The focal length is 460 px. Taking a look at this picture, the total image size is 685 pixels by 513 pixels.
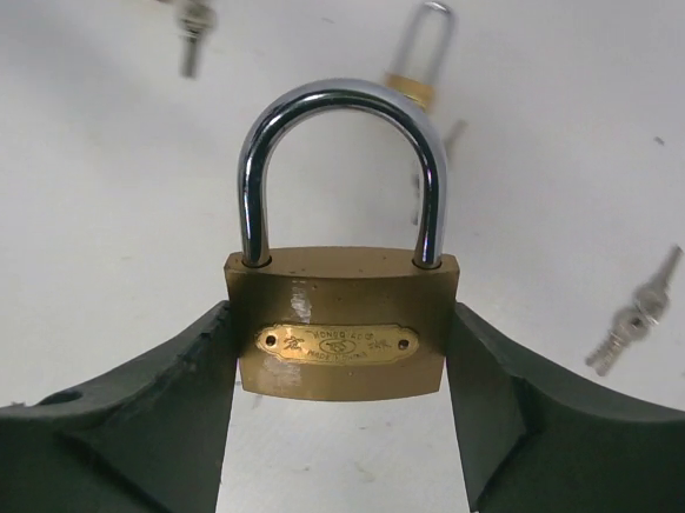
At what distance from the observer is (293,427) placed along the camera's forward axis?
0.991 feet

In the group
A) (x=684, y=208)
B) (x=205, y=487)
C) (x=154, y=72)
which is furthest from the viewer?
(x=154, y=72)

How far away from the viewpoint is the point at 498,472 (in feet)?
0.30

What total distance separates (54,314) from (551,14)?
371 millimetres

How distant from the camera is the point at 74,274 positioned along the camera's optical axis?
31.1cm

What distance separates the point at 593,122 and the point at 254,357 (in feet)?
0.79

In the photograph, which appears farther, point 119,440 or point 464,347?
point 464,347

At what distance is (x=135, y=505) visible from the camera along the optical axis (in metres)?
0.07

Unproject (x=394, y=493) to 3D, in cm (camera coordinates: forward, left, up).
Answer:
(29.8, -3.4, -15.6)

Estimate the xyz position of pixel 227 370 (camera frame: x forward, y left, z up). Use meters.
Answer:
(0.123, 0.031, -0.030)

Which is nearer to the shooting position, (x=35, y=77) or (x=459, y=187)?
(x=459, y=187)

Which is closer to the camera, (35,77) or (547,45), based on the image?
(547,45)

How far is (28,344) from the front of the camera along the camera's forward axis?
0.32 meters

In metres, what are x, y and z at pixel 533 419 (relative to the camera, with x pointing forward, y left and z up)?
(0.075, -0.032, -0.027)

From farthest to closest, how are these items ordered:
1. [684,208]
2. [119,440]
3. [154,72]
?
1. [154,72]
2. [684,208]
3. [119,440]

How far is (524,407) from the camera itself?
0.08 m

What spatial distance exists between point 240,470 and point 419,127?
278 mm

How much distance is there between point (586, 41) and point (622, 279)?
0.463 ft

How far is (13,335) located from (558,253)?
14.48 inches

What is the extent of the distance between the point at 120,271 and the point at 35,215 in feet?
0.23

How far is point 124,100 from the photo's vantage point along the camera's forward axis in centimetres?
29.7

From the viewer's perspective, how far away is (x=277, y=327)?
0.13 meters

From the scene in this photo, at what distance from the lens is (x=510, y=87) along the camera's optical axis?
26.9cm
